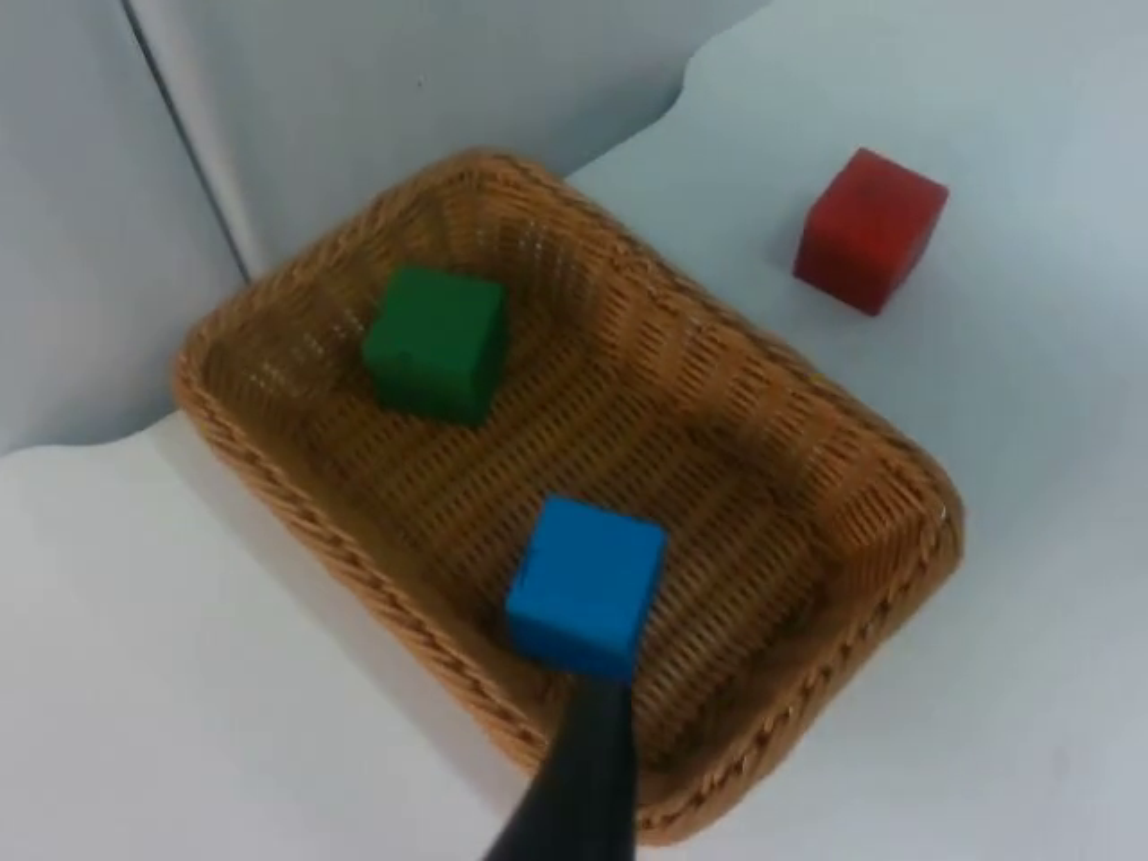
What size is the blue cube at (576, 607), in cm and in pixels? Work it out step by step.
True size ≈ 6.7 cm
Edges: (561, 669), (602, 509)
Size in pixels = √((602 − 561)² + (669 − 509)²) = 165 px
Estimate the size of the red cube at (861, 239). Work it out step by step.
True size ≈ 6.7 cm
Edges: (834, 294), (898, 166)
Size in pixels = √((898 − 834)² + (294 − 166)²) = 143 px
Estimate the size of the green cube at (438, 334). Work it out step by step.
True size ≈ 6.5 cm
Edges: (420, 416), (451, 276)
Size in pixels = √((451 − 420)² + (416 − 276)²) = 143 px
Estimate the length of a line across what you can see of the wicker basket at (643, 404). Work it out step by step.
True size ≈ 29.0 cm
Edges: (318, 244), (825, 702)
Size in pixels = √((825 − 318)² + (702 − 244)²) = 683 px
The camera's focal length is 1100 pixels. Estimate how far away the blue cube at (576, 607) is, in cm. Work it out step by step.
Depth = focal length × true size ÷ size in pixels = 1100 × 6.7 ÷ 165 = 44.7 cm
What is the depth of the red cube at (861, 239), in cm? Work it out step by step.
Depth = focal length × true size ÷ size in pixels = 1100 × 6.7 ÷ 143 = 51.5 cm
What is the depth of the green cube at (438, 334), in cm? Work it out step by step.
Depth = focal length × true size ÷ size in pixels = 1100 × 6.5 ÷ 143 = 50.0 cm
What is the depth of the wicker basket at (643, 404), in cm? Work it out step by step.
Depth = focal length × true size ÷ size in pixels = 1100 × 29.0 ÷ 683 = 46.7 cm
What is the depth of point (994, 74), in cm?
63.4
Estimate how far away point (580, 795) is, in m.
0.088
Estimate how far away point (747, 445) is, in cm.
48.4
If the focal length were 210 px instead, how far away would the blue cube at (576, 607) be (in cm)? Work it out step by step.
Depth = focal length × true size ÷ size in pixels = 210 × 6.7 ÷ 165 = 8.5 cm
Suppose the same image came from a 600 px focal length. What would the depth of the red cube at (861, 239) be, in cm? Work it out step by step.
Depth = focal length × true size ÷ size in pixels = 600 × 6.7 ÷ 143 = 28.1 cm
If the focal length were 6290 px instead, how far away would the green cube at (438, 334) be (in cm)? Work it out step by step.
Depth = focal length × true size ÷ size in pixels = 6290 × 6.5 ÷ 143 = 285.9 cm
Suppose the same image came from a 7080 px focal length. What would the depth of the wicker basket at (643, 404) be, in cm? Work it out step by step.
Depth = focal length × true size ÷ size in pixels = 7080 × 29.0 ÷ 683 = 300.6 cm
